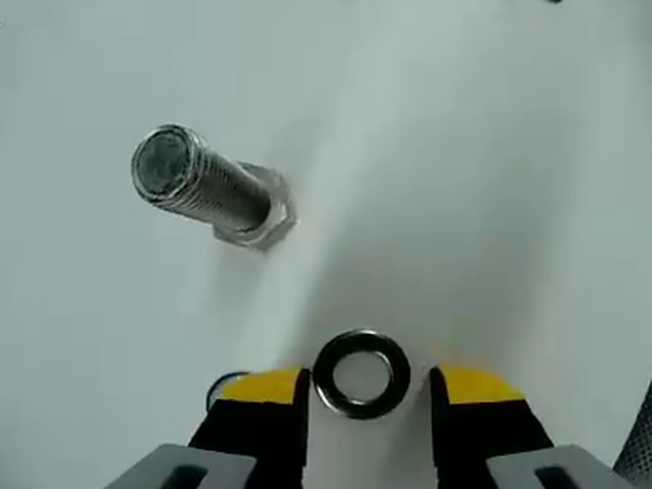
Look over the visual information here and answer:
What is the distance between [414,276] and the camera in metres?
0.13

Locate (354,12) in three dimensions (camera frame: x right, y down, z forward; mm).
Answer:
(11, -107, 138)

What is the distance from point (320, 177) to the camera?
0.14m

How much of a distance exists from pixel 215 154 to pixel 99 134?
12.3 centimetres

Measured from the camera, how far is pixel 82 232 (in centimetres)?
14.9

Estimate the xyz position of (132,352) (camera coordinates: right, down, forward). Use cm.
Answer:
(-9.1, 5.2, 14.1)

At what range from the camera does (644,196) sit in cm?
11.5

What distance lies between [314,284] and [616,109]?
16.6cm

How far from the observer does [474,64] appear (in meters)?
0.13

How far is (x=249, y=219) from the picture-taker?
113mm

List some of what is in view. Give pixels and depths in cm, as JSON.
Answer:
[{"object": "thick threaded stud", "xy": [207, 184], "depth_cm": 7.8}, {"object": "white table", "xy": [477, 192], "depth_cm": 12.7}, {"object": "dark washer", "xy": [361, 374], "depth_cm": 12.8}]

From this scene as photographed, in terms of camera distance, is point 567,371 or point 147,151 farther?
point 567,371

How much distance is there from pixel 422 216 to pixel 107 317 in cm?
15.0

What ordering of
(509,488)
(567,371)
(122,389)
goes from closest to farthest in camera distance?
(509,488), (567,371), (122,389)

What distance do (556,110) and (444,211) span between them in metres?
0.07

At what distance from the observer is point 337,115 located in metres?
0.14

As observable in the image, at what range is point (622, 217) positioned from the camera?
4.60 inches

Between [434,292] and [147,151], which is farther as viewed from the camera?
[434,292]
